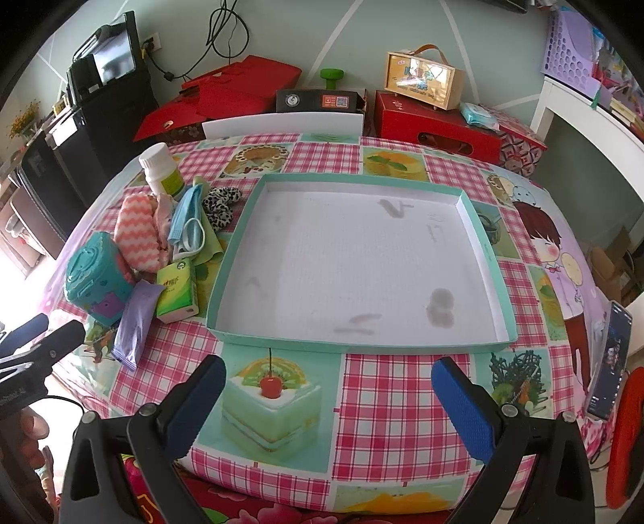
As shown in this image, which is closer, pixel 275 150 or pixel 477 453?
pixel 477 453

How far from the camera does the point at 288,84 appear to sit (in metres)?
0.498

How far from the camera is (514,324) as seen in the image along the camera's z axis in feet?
0.624

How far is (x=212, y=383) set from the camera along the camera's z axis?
0.288 feet

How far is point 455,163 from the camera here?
1.303 ft

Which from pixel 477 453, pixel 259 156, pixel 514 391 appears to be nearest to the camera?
pixel 477 453

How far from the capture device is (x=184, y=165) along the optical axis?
410 millimetres

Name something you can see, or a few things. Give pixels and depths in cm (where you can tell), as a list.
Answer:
- hard teal case (95, 274)
- white pill bottle (161, 169): 28.9 cm
- spotted hair tie (219, 204)
- pink zigzag cloth (137, 230): 24.1 cm
- purple wipes pack (135, 319): 21.2 cm
- shallow teal box (238, 258): 26.0 cm

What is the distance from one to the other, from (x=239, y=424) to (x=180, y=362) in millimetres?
89

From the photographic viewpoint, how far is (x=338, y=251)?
0.899 feet

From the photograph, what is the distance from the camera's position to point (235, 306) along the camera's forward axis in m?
0.237

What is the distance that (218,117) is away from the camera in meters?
0.479

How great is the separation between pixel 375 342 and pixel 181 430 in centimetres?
18.1

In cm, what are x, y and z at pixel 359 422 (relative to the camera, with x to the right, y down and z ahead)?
(2.7, 11.3, 18.0)

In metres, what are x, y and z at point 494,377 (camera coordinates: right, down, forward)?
(0.166, 0.092, 0.191)

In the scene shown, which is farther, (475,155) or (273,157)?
(475,155)

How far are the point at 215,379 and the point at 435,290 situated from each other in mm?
226

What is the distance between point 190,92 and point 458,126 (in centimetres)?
80.2
